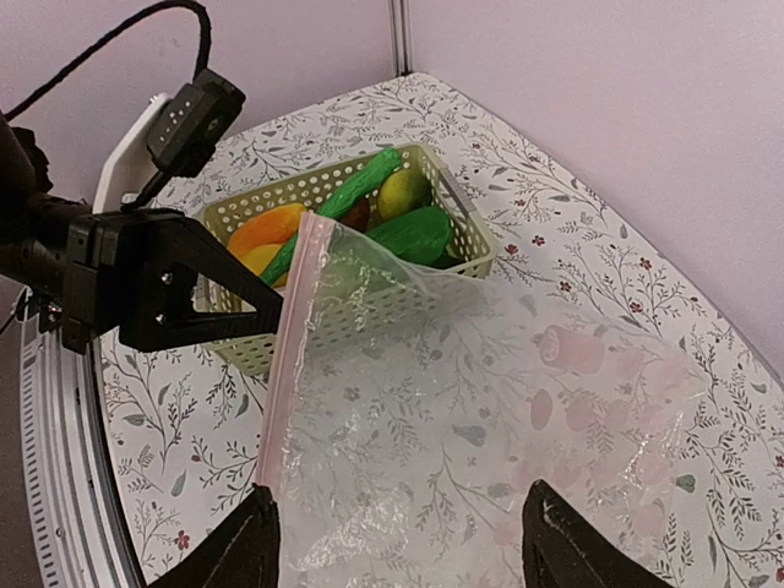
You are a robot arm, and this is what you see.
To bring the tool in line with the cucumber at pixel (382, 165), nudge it left.
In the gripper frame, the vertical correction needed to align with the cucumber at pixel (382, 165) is 19 millimetres up.
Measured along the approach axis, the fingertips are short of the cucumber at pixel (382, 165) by 424 millimetres.
